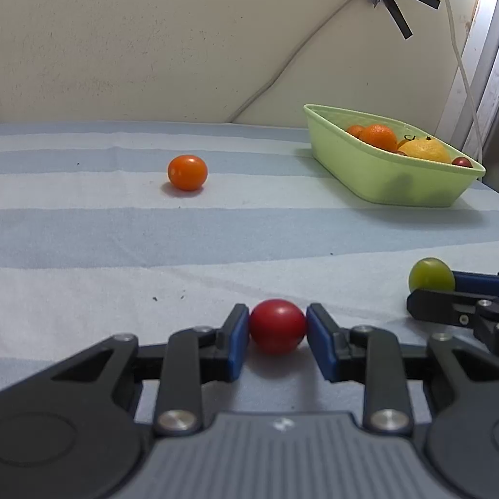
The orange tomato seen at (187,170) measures 3.1cm across.
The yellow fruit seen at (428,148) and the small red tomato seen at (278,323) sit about 27.7cm from each other.
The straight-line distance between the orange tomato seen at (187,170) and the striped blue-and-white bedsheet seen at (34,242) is 12.6cm.
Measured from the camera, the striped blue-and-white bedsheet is 18.0cm away.
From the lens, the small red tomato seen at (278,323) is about 14.5cm away.
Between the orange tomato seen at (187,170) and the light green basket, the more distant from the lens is the light green basket.
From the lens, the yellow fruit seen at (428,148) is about 34.2cm away.
